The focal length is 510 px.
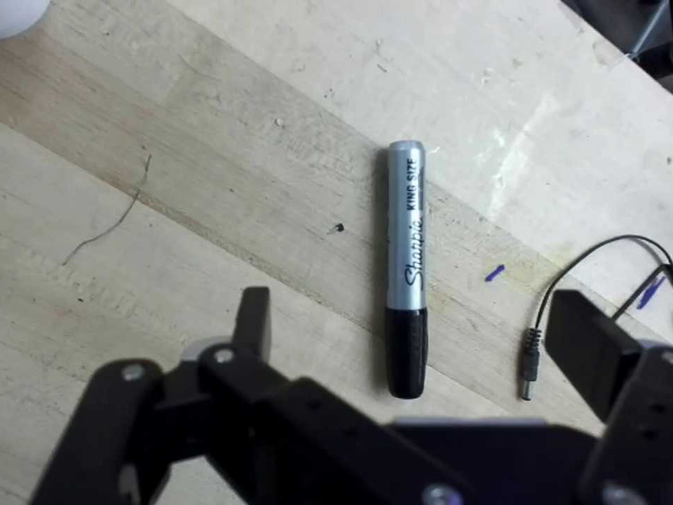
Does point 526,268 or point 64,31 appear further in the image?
point 526,268

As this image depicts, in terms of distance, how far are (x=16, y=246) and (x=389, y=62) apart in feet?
0.70

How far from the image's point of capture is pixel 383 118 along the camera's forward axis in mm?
286

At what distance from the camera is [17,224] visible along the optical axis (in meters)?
0.24

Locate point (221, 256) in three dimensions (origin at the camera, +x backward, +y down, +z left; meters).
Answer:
(-0.265, 0.002, 0.060)

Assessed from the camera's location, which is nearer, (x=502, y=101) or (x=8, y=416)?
(x=8, y=416)

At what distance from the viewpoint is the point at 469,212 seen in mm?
304

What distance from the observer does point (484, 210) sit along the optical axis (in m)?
0.31

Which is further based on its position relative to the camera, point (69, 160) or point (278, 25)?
point (278, 25)

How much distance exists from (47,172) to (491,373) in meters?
0.27

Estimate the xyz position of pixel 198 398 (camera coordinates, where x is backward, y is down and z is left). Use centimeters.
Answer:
(-10.9, 3.1, 3.0)

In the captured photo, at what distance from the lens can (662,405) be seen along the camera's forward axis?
0.10 metres

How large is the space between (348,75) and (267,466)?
0.23 meters

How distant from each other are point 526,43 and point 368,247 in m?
0.15

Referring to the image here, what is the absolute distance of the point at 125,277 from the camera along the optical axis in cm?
25.3

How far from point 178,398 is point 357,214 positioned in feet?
0.62

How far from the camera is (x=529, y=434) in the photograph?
0.10 m

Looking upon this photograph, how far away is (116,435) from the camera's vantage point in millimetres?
86

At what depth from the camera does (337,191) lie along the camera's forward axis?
281mm

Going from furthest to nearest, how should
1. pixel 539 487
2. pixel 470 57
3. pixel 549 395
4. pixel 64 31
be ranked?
pixel 549 395 → pixel 470 57 → pixel 64 31 → pixel 539 487

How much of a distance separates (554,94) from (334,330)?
19.2 centimetres

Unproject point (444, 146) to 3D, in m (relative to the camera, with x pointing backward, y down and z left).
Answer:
(-0.297, -0.061, -0.061)

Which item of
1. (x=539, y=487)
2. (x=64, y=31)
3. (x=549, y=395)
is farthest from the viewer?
(x=549, y=395)
